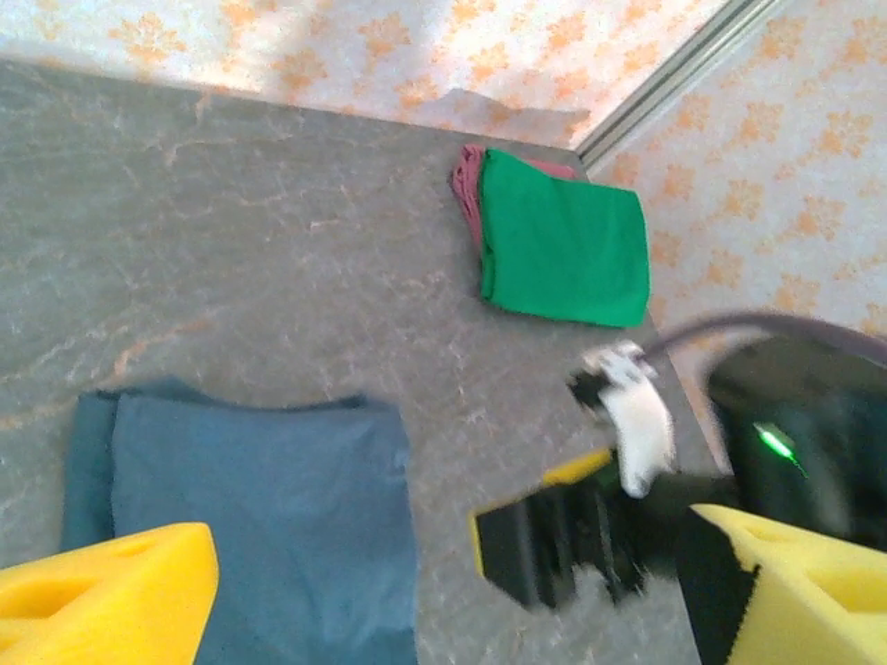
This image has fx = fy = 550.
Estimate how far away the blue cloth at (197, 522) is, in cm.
36.6
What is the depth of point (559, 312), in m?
0.619
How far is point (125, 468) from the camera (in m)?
0.342
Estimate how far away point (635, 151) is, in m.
0.822
